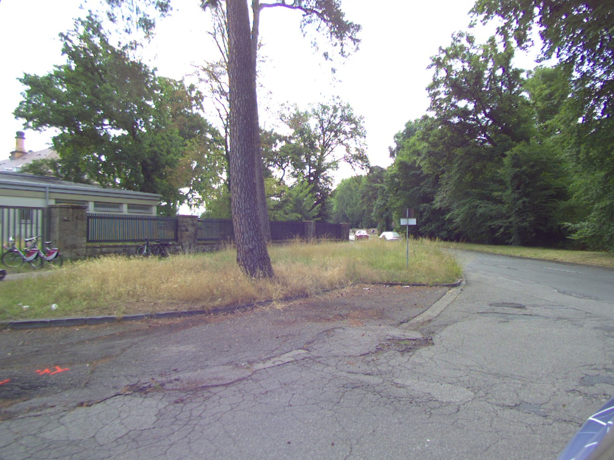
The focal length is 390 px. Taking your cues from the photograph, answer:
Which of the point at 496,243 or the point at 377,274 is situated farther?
the point at 496,243

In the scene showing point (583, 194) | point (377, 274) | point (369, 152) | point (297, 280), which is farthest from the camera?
point (369, 152)

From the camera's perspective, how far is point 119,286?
802 cm

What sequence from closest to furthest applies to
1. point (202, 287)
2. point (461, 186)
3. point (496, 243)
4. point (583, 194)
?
1. point (202, 287)
2. point (583, 194)
3. point (496, 243)
4. point (461, 186)

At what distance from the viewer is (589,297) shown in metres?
9.42

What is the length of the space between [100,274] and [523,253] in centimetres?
2494

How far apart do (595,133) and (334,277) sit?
1720 cm

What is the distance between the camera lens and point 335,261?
46.1ft

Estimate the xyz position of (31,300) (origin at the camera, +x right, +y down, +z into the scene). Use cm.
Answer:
(-505, 126, 689)

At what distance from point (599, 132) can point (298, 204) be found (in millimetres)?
23733

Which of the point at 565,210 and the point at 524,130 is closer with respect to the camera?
the point at 565,210

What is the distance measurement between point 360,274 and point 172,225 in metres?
12.1

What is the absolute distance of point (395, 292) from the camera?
9907 millimetres

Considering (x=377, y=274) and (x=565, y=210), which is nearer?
(x=377, y=274)

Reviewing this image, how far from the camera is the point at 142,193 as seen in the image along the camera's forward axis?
27792mm

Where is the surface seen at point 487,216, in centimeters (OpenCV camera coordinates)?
(1558, -111, 3443)

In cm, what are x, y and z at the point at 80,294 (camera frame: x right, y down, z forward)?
(-437, 121, 730)

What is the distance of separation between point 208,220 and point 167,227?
2.82 meters

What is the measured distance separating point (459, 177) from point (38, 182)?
32.6 meters

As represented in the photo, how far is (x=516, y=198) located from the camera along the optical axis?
101 ft

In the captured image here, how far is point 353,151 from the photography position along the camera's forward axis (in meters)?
61.9

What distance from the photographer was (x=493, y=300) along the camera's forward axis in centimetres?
936

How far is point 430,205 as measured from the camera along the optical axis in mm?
46585
